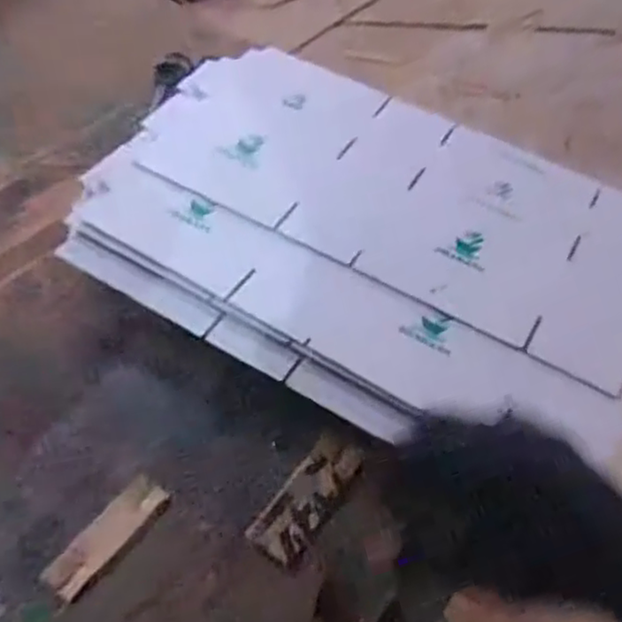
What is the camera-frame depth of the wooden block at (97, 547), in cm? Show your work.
Edge pixels: (158, 484), (53, 591)
Physical size across the view ~ 10.2 cm
Size in pixels = sqrt((158 - 53)**2 + (591 - 484)**2) = 150 px
Focal length ~ 680 px
Depth = focal length * physical size / size in pixels = 680 * 10.2 / 150 = 46.2 cm
